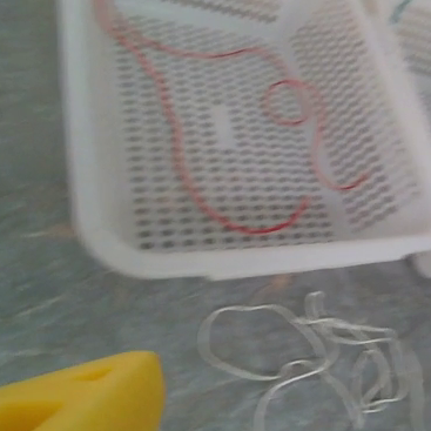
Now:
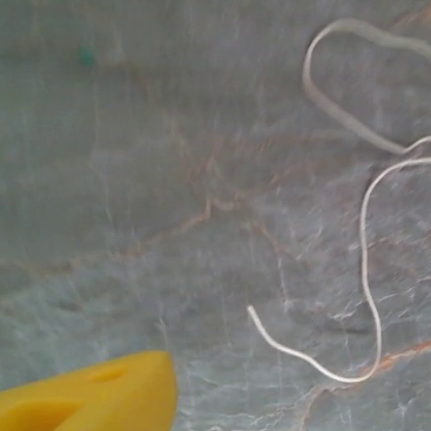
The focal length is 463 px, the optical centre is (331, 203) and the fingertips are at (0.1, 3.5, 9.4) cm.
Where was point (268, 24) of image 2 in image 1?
[173, 324]
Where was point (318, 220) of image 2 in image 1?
out of view
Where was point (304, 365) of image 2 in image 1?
out of view
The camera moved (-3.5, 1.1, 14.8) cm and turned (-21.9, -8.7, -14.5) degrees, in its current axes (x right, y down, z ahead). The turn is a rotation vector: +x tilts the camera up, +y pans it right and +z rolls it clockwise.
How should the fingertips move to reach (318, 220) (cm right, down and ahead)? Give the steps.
Same point in image 1: out of view, so can't triangulate
Depth by eye ≈ 20.6 cm
Right of the camera = (x - centre x) * depth / focal length = (318 - 331) * 20.6 / 463 = -0.6 cm
Down from the camera = (y - centre y) * depth / focal length = (220 - 203) * 20.6 / 463 = 0.8 cm
Offset = (right, down, depth) - fingertips = (-0.6, 0.8, 20.6) - (0.1, 3.5, 9.4) = (-0.7, -2.7, 11.2) cm
Is that point where the fingertips would close? no
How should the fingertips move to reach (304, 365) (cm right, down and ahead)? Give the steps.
Same point in image 1: out of view, so can't triangulate
Depth by eye ≈ 20.0 cm
Right of the camera = (x - centre x) * depth / focal length = (304 - 331) * 20.0 / 463 = -1.2 cm
Down from the camera = (y - centre y) * depth / focal length = (365 - 203) * 20.0 / 463 = 7.0 cm
Offset = (right, down, depth) - fingertips = (-1.2, 7.0, 20.0) - (0.1, 3.5, 9.4) = (-1.3, 3.5, 10.6) cm
Is that point where the fingertips would close? no
